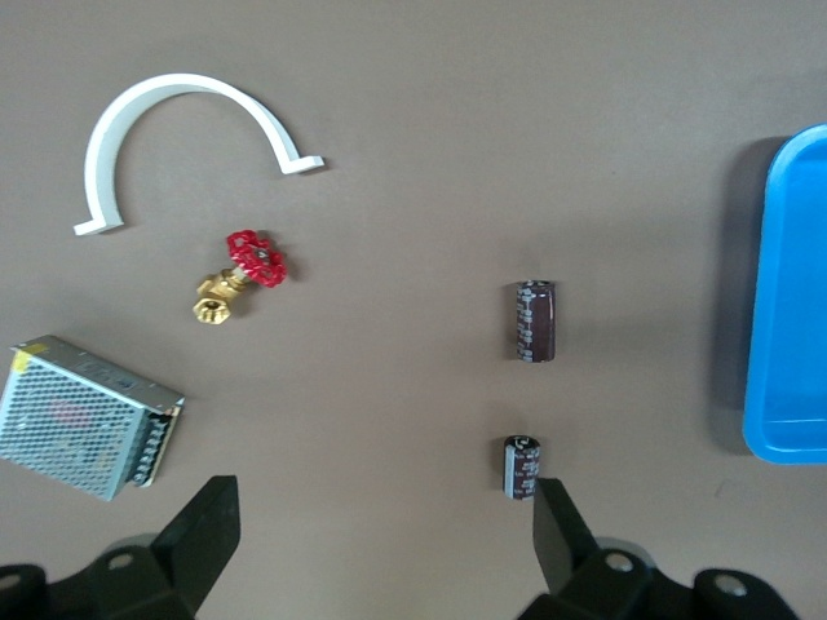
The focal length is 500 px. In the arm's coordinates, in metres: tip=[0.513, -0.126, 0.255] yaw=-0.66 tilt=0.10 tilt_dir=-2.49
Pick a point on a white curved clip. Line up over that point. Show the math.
White curved clip: at (136, 100)
Where the gripper would land: (413, 331)
Gap right in the image ≈ -0.203 m
Gap up in the image ≈ 0.185 m
Image right, in the arm's axes = (cos(yaw), sin(yaw)) = (cos(-0.66), sin(-0.66)) = (0.790, -0.613)
Image up, in the arm's axes = (-sin(yaw), cos(yaw)) = (0.613, 0.790)
Move = gap right · image right + gap up · image up = -0.203 · (0.790, -0.613) + 0.185 · (0.613, 0.790) = (-0.047, 0.271) m
New position = tip + move = (0.513, -0.126) + (-0.047, 0.271) = (0.466, 0.145) m
Length of the move = √((-0.047)² + 0.271²) = 0.275 m
Lined up before the move (within 0.02 m)? 0.275 ≥ 0.02, so no
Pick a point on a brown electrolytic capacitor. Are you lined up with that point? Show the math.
Brown electrolytic capacitor: at (535, 293)
Where the gripper would land: (413, 331)
Gap right in the image ≈ 0.096 m
Gap up in the image ≈ 0.034 m
Image right, in the arm's axes = (cos(yaw), sin(yaw)) = (cos(-0.66), sin(-0.66)) = (0.790, -0.613)
Image up, in the arm's axes = (-sin(yaw), cos(yaw)) = (0.613, 0.790)
Move = gap right · image right + gap up · image up = 0.096 · (0.790, -0.613) + 0.034 · (0.613, 0.790) = (0.097, -0.032) m
New position = tip + move = (0.513, -0.126) + (0.097, -0.032) = (0.610, -0.158) m
Length of the move = √(0.097² + (-0.032)²) = 0.102 m
Lined up (within 0.02 m)? 0.102 ≥ 0.02, so no
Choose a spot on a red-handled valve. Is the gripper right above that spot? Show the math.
Red-handled valve: at (260, 264)
Where the gripper would land: (413, 331)
Gap right in the image ≈ -0.111 m
Gap up in the image ≈ 0.062 m
Image right, in the arm's axes = (cos(yaw), sin(yaw)) = (cos(-0.66), sin(-0.66)) = (0.790, -0.613)
Image up, in the arm's axes = (-sin(yaw), cos(yaw)) = (0.613, 0.790)
Move = gap right · image right + gap up · image up = -0.111 · (0.790, -0.613) + 0.062 · (0.613, 0.790) = (-0.050, 0.117) m
New position = tip + move = (0.513, -0.126) + (-0.050, 0.117) = (0.463, -0.009) m
Length of the move = √((-0.050)² + 0.117²) = 0.127 m
Lined up (within 0.02 m)? 0.127 ≥ 0.02, so no
